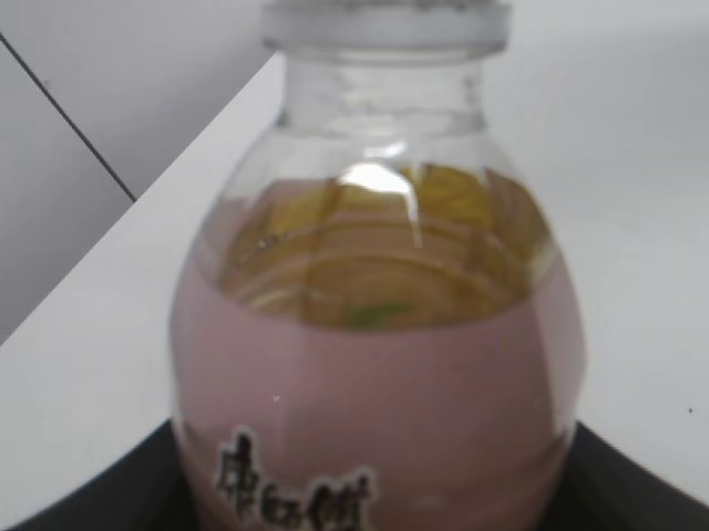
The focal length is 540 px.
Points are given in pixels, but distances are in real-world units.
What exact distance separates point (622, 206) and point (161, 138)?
0.438 metres

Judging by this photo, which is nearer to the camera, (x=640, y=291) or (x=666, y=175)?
(x=640, y=291)

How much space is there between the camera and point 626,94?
0.328 m

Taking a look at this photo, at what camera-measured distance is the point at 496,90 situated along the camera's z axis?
37.9cm

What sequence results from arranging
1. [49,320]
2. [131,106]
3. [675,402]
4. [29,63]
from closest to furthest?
[675,402] → [49,320] → [29,63] → [131,106]

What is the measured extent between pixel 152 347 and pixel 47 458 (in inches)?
2.93

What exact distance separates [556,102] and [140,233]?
1.011 ft

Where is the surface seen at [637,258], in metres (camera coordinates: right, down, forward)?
(0.128, 0.005, 0.249)

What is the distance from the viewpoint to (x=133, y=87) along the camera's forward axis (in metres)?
0.518

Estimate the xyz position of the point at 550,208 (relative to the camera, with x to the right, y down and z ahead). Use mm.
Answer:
(103, -21, 288)

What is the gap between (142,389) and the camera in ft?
0.974

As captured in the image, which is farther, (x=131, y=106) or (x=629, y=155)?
(x=131, y=106)

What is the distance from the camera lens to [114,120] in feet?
1.669

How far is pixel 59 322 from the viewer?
1.204ft

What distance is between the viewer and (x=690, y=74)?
0.320 meters

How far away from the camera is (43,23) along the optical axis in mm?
447

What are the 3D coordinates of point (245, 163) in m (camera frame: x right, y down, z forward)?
(-0.086, -0.067, 0.432)

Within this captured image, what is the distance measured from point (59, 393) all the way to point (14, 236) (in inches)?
7.65

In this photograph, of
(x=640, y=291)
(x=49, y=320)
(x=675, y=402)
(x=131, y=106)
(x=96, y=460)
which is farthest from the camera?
(x=131, y=106)

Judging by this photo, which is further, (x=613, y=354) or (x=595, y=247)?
(x=595, y=247)

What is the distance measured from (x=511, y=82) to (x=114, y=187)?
0.366 m

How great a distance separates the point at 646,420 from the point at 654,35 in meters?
0.270

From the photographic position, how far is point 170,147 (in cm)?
55.9
